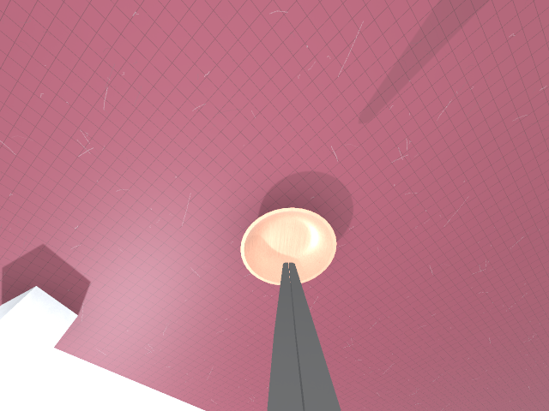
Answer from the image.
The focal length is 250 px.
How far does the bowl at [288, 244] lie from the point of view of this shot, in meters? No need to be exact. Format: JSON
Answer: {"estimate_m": 0.23}
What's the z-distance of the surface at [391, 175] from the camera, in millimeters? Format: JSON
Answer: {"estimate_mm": 212}
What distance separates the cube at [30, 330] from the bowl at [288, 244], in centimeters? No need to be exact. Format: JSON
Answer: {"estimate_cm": 25}
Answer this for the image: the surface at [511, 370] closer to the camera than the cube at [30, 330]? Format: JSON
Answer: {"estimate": false}
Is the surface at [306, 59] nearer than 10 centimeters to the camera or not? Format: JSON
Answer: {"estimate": false}
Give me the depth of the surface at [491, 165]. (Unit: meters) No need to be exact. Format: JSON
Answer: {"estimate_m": 0.21}
